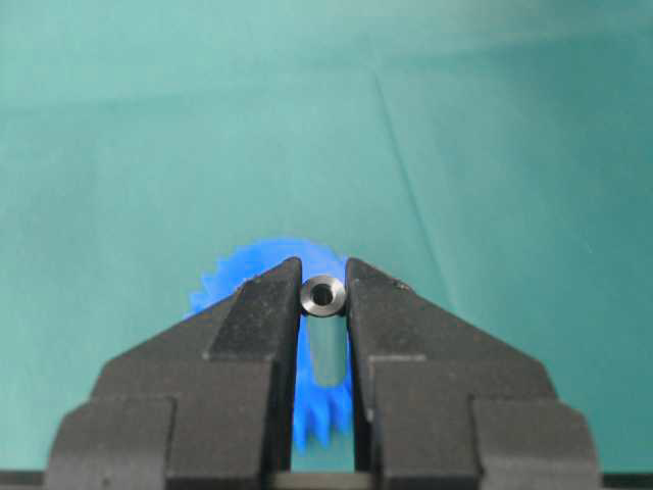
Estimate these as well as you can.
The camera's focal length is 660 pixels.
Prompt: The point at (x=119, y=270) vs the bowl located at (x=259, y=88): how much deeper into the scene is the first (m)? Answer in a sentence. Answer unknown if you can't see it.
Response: unknown

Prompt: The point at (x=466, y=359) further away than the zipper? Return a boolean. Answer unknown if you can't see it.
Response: unknown

